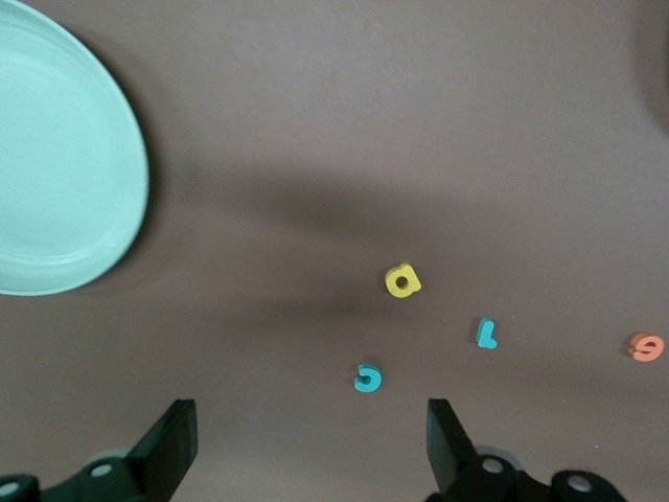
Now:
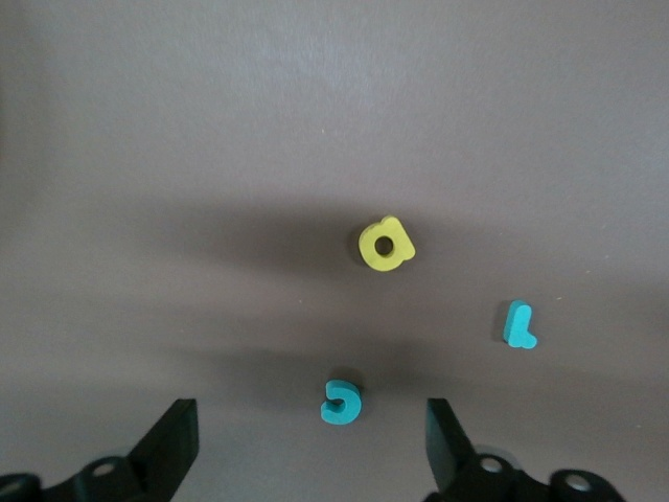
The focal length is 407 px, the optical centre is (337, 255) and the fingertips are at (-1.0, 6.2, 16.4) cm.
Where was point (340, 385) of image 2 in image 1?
[368, 367]
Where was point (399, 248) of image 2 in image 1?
[411, 284]
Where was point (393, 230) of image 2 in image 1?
[408, 273]
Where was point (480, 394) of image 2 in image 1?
[459, 376]
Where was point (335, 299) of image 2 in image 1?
[368, 313]
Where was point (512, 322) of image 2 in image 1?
[481, 331]
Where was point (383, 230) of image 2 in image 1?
[401, 273]
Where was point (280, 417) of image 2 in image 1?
[327, 385]
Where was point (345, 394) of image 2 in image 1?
[371, 373]
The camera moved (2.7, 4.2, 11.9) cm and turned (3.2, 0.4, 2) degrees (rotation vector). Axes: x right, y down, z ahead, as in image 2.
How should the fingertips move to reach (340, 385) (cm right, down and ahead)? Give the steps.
Same point in image 1: (368, 367)
Lens distortion: small
Corrected for the turn = (368, 367) rotated by (-3.2, -0.4, -2) degrees = (370, 391)
Parallax in x = 370 − 340 = 30 px
Pixels from centre = 370 − 337 = 33 px
Depth = (focal length × move right − pixels from centre × move ahead) ÷ parallax = (407 × 2.7 − 33 × 11.9) ÷ 30 = (1098.9 − 392.7) ÷ 30 = 706.2 ÷ 30 = 23.5 cm
Right of the camera = (x − centre x) × depth ÷ focal length = (340 − 337) × 23.5 ÷ 407 = 0.2 cm
Down from the camera = (y − centre y) × depth ÷ focal length = (385 − 255) × 23.5 ÷ 407 = 7.5 cm
From the fingertips = (right, down, depth) − fingertips = (0.2, 7.5, 23.5) − (-1.0, 6.2, 16.4) = (1.2, 1.3, 7.1) cm
Would closing now pinch that exact spot? no
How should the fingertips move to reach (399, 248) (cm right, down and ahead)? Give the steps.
Same point in image 1: (411, 284)
Lens distortion: small
Corrected for the turn = (411, 284) rotated by (-3.2, -0.4, -2) degrees = (410, 304)
Parallax in y = 304 − 248 = 56 px
Pixels from centre = 304 − 255 = 49 px
Depth = (focal length × move down − pixels from centre × move ahead) ÷ parallax = (407 × 4.2 − 49 × 11.9) ÷ 56 = (1709.4 − 583.1) ÷ 56 = 1126.3 ÷ 56 = 20.1 cm
Right of the camera = (x − centre x) × depth ÷ focal length = (399 − 337) × 20.1 ÷ 407 = 3.1 cm
Down from the camera = (y − centre y) × depth ÷ focal length = (248 − 255) × 20.1 ÷ 407 = -0.3 cm
From the fingertips = (right, down, depth) − fingertips = (3.1, -0.3, 20.1) − (-1.0, 6.2, 16.4) = (4.1, -6.5, 3.7) cm
Would closing now pinch that exact spot? no
